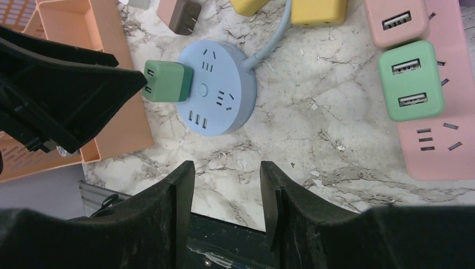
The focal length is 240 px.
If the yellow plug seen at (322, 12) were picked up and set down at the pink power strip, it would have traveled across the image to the right.
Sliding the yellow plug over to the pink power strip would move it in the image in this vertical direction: down.
